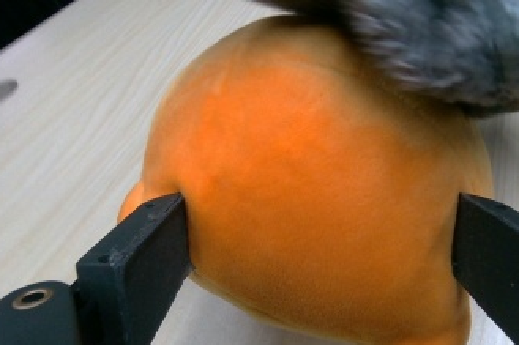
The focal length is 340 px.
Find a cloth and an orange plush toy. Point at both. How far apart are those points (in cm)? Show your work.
Cloth: pixel (461, 48), depth ≈ 8.0 cm
Orange plush toy: pixel (317, 180), depth ≈ 7.9 cm
Offset in the image plane ≈ 4.6 cm
Depth offset = 8.0 - 7.9 = 0.1 cm
Total distance = √(offset in the image plane² + depth offset²) = √(4.6² + 0.1²) = 4.6 cm
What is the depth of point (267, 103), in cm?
8.8
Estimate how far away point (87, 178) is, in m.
0.25
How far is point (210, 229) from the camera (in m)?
0.09
